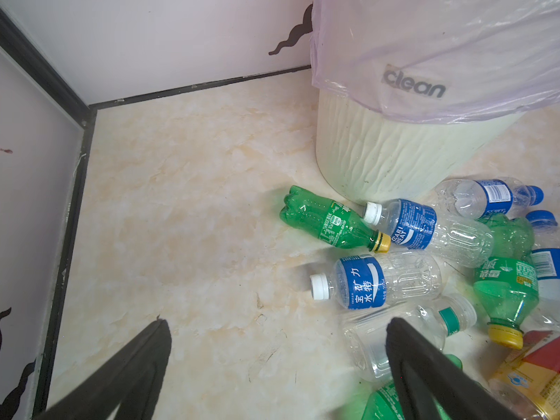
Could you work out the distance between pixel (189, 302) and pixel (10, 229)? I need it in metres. Roughly 0.301 metres in a straight line.
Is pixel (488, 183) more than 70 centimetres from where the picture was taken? no
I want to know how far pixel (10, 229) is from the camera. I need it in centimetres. About 35.6 centimetres.
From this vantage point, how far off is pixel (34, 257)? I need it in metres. Maybe 0.385 metres.
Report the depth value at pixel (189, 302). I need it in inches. Depth: 13.7 inches.
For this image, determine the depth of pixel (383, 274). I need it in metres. 0.299 metres from the camera.
